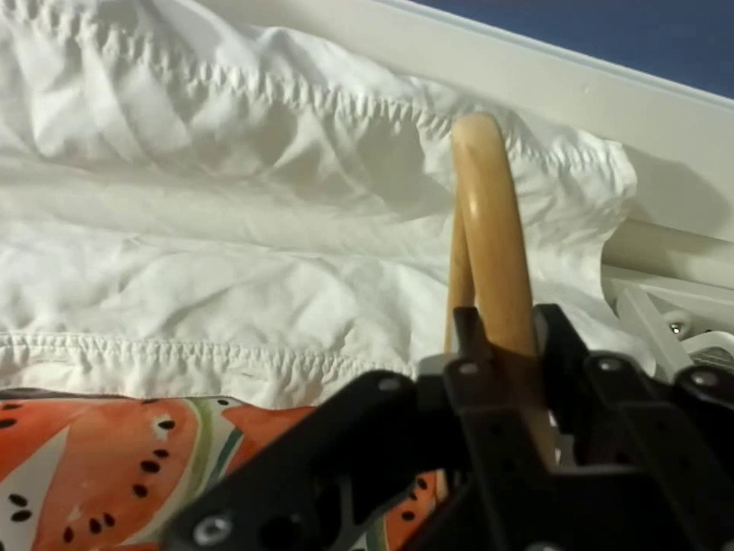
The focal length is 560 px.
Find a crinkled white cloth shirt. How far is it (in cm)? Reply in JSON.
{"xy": [183, 177], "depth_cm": 25.9}
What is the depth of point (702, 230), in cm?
38.5
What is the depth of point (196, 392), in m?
0.258
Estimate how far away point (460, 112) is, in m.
0.264
